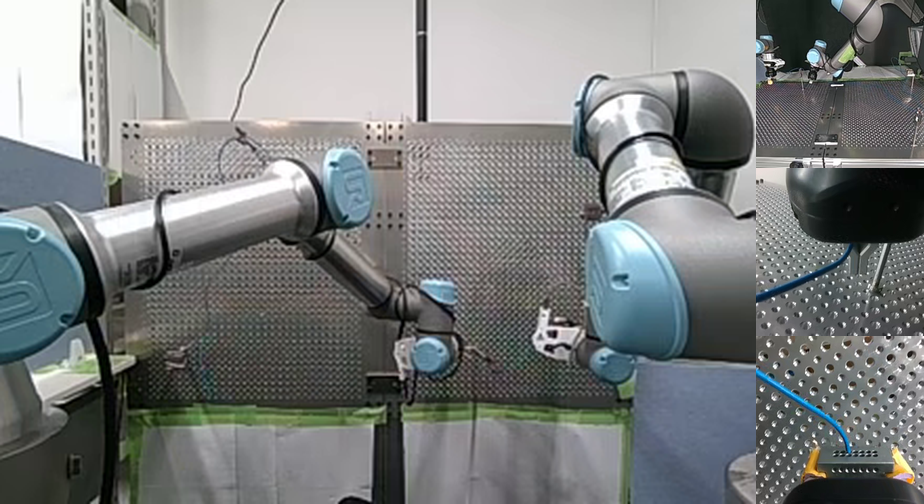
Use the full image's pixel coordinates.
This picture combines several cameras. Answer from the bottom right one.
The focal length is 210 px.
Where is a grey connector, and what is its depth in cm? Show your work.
Location: (855, 465)
Opposite edges: (817, 462), (892, 462)
Span in the image = 892 - 817 = 75 px
True span ≈ 4.0 cm
Depth = focal length * true span / span in the image = 210 * 4.0 / 75 = 11.2 cm
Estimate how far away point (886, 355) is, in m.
0.205
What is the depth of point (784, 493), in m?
0.283
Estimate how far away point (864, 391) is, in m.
0.224
